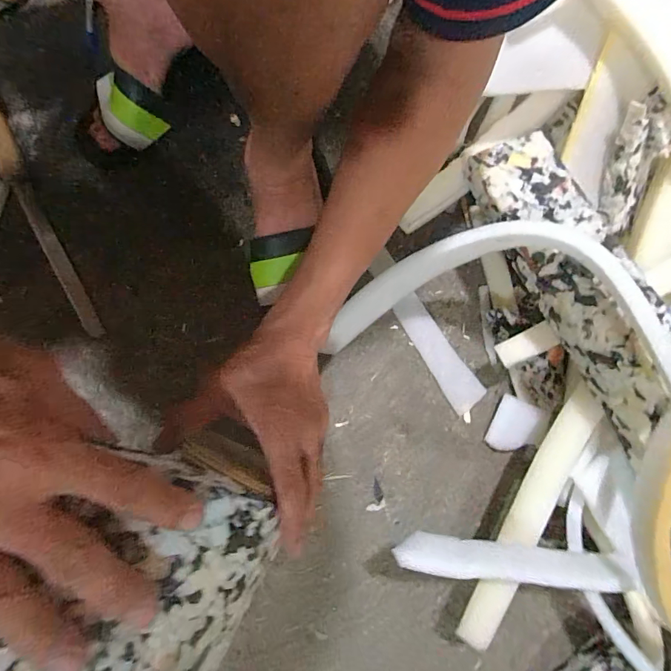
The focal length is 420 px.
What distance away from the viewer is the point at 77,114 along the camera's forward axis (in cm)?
54.5

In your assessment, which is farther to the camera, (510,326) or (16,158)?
(16,158)

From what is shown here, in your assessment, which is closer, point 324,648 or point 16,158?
point 324,648

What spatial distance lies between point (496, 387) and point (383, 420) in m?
0.13

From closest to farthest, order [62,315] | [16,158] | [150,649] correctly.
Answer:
[150,649] → [62,315] → [16,158]

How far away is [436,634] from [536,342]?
11.61 inches

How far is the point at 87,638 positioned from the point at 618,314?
1.329 feet

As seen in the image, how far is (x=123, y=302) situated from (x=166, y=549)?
355 millimetres

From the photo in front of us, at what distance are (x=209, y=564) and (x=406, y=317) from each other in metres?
0.32

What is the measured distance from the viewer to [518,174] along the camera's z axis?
386mm

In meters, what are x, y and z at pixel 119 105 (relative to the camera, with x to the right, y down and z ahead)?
(-0.251, -0.268, 0.484)

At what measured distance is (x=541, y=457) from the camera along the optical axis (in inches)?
14.34

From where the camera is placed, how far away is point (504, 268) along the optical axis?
0.48 metres

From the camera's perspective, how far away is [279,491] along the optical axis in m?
0.28

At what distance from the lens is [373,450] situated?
1.445 feet

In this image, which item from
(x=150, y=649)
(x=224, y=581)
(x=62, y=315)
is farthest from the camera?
(x=62, y=315)

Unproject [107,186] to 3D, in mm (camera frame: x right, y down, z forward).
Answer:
(-288, -188, 525)

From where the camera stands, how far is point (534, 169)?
38.9cm

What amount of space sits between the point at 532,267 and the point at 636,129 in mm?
165

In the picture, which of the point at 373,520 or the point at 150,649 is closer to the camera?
the point at 150,649

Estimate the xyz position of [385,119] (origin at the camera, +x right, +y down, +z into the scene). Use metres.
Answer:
(0.033, -0.143, 0.276)

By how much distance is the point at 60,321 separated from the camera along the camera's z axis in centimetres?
47.1

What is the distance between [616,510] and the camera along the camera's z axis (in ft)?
1.20
